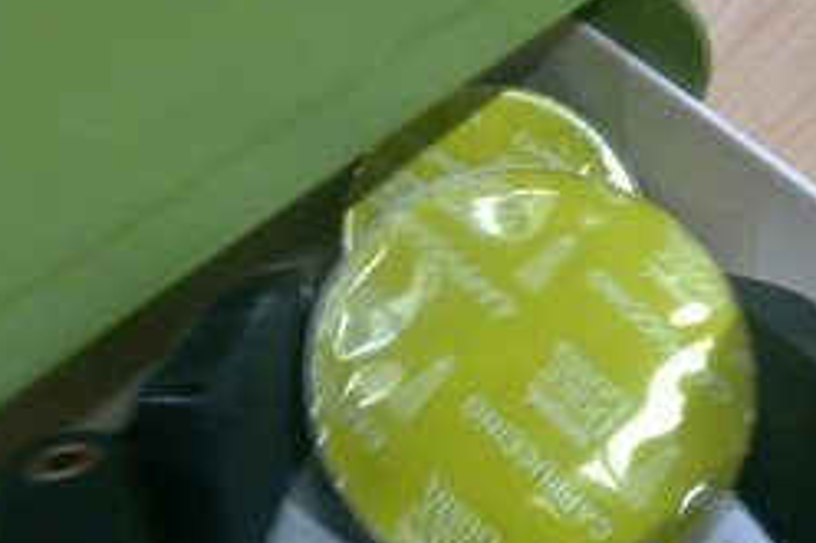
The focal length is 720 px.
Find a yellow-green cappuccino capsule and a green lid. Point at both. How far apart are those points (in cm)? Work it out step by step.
Yellow-green cappuccino capsule: pixel (528, 383), depth ≈ 7.9 cm
Green lid: pixel (74, 123), depth ≈ 9.1 cm
Offset in the image plane ≈ 6.5 cm
Depth offset = 9.1 − 7.9 = 1.2 cm
Distance = √(offset in the image plane² + depth offset²) = √(6.5² + 1.2²) = 6.6 cm
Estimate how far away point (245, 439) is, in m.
0.073
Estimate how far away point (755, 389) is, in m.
0.085
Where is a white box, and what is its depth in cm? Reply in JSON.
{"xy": [794, 238], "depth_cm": 11.2}
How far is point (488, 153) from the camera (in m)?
0.124
